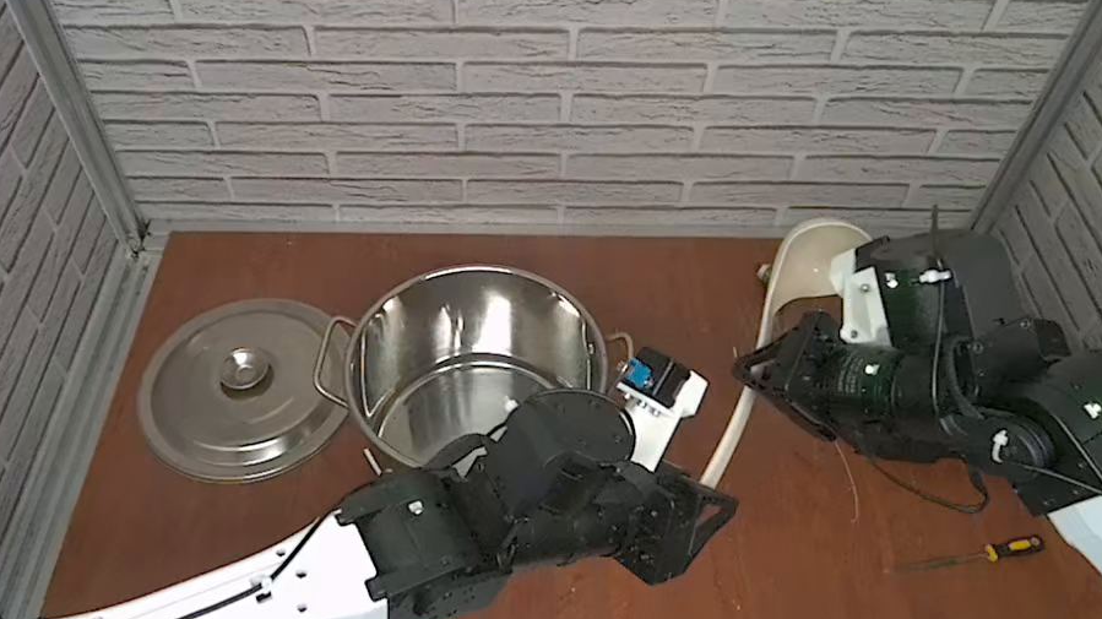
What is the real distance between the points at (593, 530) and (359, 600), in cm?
16.7
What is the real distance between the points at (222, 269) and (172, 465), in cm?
30.1
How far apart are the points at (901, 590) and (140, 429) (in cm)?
85.3
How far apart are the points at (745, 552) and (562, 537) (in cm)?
45.7
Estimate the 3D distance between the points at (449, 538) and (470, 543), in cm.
1.4
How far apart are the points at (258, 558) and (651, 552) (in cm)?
25.4
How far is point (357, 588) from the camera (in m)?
0.470
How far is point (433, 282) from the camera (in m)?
0.968
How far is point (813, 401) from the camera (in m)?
0.596
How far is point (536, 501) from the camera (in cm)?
50.8
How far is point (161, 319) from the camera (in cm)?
113.5
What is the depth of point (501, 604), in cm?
90.6
